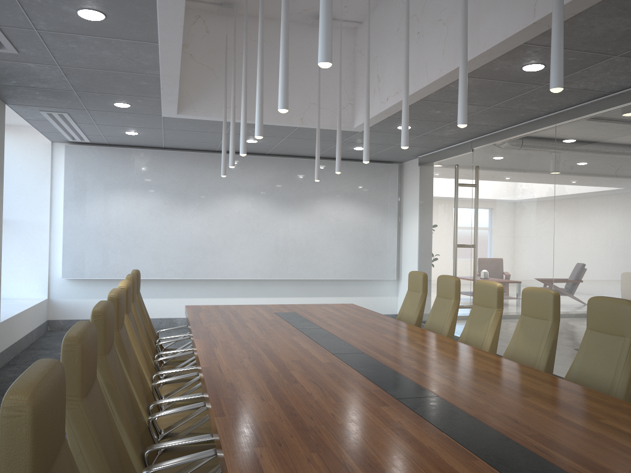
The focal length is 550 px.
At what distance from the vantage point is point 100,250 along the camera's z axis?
400 inches

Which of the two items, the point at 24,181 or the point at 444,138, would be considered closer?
the point at 444,138

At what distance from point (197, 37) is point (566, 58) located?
4.93 meters

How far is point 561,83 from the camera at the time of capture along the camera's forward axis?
2985 millimetres

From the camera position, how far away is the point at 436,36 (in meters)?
5.76

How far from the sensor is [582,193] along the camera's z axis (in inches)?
262

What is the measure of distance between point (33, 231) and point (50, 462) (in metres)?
9.67

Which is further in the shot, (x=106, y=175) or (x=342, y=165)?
(x=342, y=165)

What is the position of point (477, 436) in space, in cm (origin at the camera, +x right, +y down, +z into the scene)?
(74, 91, 250)

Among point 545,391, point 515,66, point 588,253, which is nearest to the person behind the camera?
point 545,391

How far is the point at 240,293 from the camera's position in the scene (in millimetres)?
11048

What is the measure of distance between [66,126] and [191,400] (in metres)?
5.92

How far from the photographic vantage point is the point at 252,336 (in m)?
4.94

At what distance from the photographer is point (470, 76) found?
5.65 meters

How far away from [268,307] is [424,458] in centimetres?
501

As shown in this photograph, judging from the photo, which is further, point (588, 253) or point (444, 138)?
point (444, 138)

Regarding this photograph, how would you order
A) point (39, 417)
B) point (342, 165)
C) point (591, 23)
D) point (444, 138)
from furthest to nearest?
point (342, 165) > point (444, 138) > point (591, 23) > point (39, 417)

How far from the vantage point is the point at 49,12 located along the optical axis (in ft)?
13.9

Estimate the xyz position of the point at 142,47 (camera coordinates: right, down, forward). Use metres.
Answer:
(-1.58, -1.72, 4.99)

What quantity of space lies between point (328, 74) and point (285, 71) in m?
4.80

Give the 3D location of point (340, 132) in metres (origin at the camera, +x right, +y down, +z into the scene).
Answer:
(0.31, -1.30, 6.86)

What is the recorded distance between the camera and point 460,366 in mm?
3919

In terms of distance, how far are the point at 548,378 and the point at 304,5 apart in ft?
19.3
